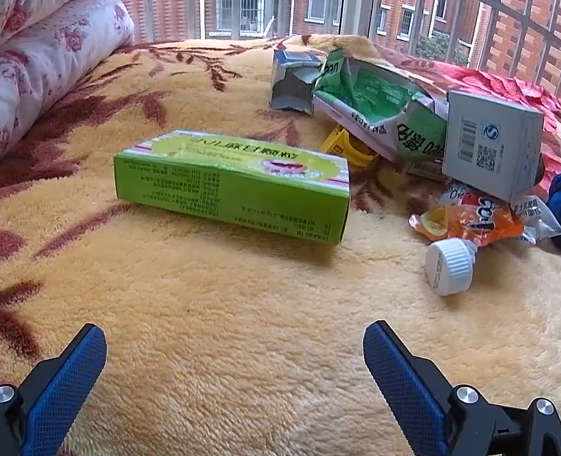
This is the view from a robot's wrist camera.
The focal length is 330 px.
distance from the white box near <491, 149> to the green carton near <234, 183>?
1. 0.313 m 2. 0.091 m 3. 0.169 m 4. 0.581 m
3
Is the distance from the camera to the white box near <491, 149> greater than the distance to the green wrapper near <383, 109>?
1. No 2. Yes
1
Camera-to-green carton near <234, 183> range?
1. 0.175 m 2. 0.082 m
1
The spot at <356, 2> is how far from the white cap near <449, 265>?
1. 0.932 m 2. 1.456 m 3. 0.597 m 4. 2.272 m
3
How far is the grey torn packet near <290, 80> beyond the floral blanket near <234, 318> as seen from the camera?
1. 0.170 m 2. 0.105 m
1
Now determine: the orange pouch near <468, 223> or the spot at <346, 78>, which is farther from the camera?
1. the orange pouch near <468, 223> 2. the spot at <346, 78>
2
